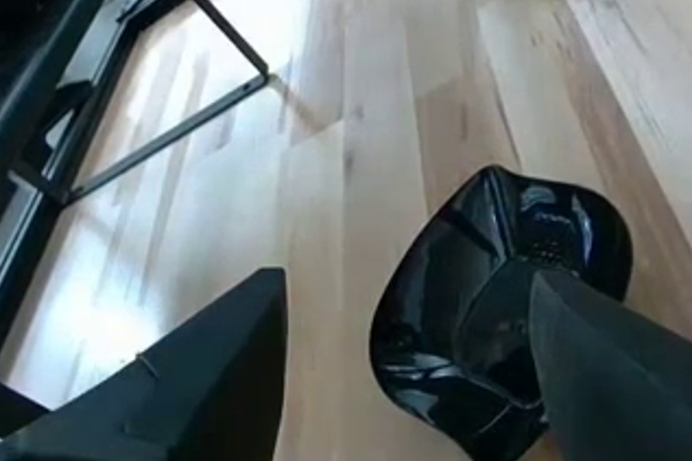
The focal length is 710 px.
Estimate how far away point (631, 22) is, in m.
0.305
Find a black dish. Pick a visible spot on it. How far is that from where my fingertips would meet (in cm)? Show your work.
Where the fingertips would meet: at (421, 309), depth ≈ 11.0 cm
Black dish: at (500, 311), depth ≈ 23.8 cm
Ahead = object depth − fingertip depth = 23.8 − 11.0 = 12.8 cm
Right of the fingertips ≈ 3.8 cm
Down from the fingertips ≈ 2.3 cm
Total distance = √(ahead² + right² + down²) = √(12.8² + 3.8² + 2.3²) = 13.5 cm
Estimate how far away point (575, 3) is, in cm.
33.7
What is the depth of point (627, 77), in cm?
28.3
